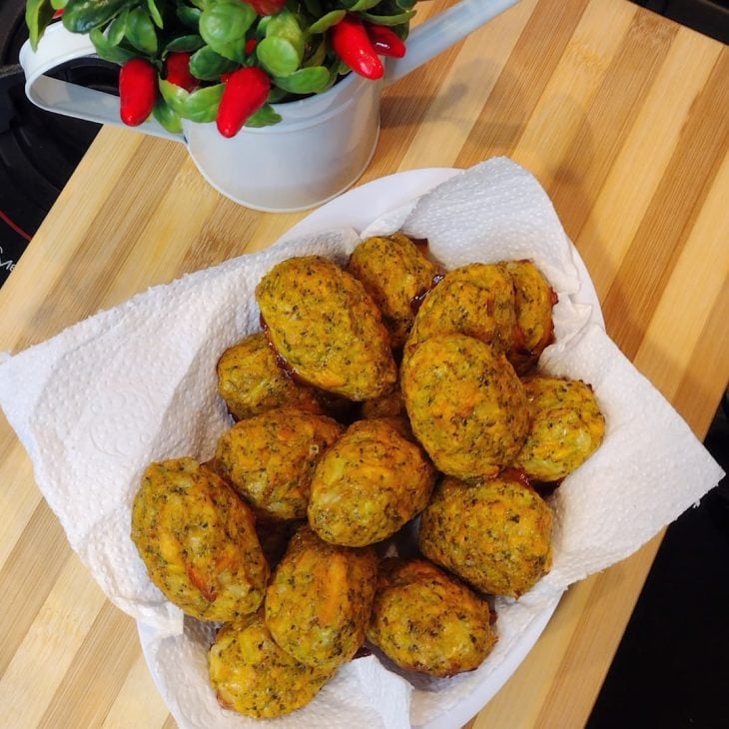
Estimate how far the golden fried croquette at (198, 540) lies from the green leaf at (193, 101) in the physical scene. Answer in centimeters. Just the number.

16.1

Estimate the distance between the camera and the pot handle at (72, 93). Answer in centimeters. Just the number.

50.4

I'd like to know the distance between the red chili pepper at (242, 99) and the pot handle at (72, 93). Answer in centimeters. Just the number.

9.1

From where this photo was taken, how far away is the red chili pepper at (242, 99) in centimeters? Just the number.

45.1

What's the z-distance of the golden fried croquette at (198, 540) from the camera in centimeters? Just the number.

47.9

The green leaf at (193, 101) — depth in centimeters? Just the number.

45.6

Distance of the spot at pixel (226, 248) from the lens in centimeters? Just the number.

59.9

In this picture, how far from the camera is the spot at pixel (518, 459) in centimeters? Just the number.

50.6

